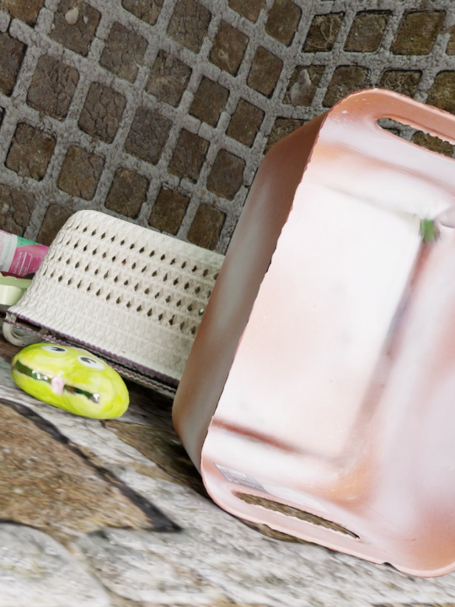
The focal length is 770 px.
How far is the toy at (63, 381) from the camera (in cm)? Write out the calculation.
Endpoints: (13, 356), (129, 402)
Real span ≈ 9.3 cm
Span in pixels = √((129 - 13)² + (402 - 356)²) = 125 px
Depth = focal length × real span / span in pixels = 770 × 9.3 / 125 = 57.3 cm
